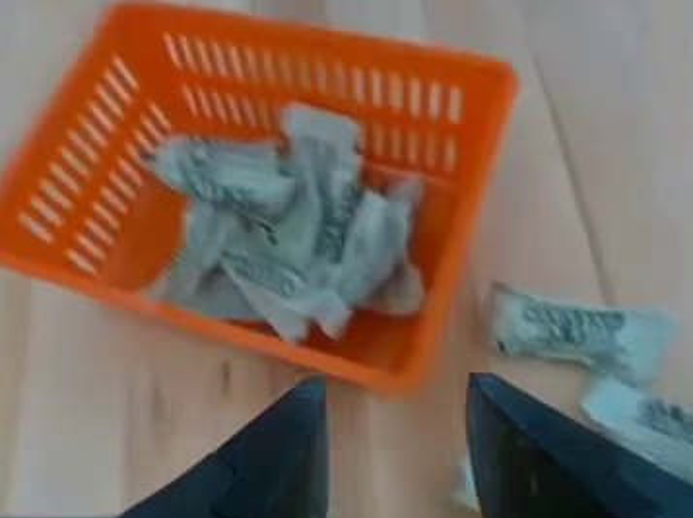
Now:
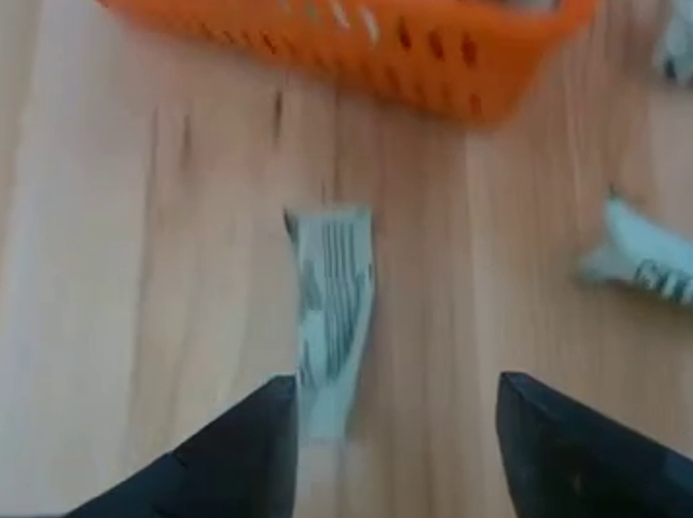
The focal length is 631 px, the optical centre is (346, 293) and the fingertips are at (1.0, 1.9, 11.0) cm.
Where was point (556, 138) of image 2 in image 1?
[428, 398]
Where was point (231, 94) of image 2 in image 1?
[188, 359]
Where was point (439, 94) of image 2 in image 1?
[344, 378]
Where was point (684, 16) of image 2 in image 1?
[507, 312]
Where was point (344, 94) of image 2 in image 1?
[276, 364]
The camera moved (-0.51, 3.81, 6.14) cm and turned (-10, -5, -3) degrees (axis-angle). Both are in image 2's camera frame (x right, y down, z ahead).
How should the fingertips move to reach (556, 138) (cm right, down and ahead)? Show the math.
In image 1: (428, 398)
Lens distortion: small
With the camera's turn undone = (428, 398) rotated by (10, 5, 3) degrees = (481, 293)
Disparity in y = 293 - 138 = 155 px
Pixels from centre = 293 - 293 = 0 px
Depth = (focal length * move down - pixels from centre * move ahead) / disparity = (631 * 3.81 - 0 * 6.14) / 155 = (2404.11 - 0) / 155 = 2404.11 / 155 = 15.5 cm
Right of the camera = (x - centre x) * depth / focal length = (556 - 346) * 15.5 / 631 = 5.2 cm
Down from the camera = (y - centre y) * depth / focal length = (138 - 293) * 15.5 / 631 = -3.8 cm
Offset = (right, down, depth) - fingertips = (5.2, -3.8, 15.5) - (1.0, 1.9, 11.0) = (4.2, -5.7, 4.5) cm
Between the fingers? no
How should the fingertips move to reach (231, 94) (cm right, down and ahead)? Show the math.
In image 1: (188, 359)
Lens distortion: small
With the camera's turn undone = (188, 359) rotated by (10, 5, 3) degrees = (245, 242)
Disparity in y = 242 - 94 = 148 px
Pixels from centre = 242 - 293 = -51 px
Depth = (focal length * move down - pixels from centre * move ahead) / disparity = (631 * 3.81 - (-51) * 6.14) / 148 = (2404.11 - (-313.14)) / 148 = 2717.25 / 148 = 18.4 cm
Right of the camera = (x - centre x) * depth / focal length = (231 - 346) * 18.4 / 631 = -3.4 cm
Down from the camera = (y - centre y) * depth / focal length = (94 - 293) * 18.4 / 631 = -5.8 cm
Offset = (right, down, depth) - fingertips = (-3.4, -5.8, 18.4) - (1.0, 1.9, 11.0) = (-4.4, -7.7, 7.4) cm
Between the fingers? no
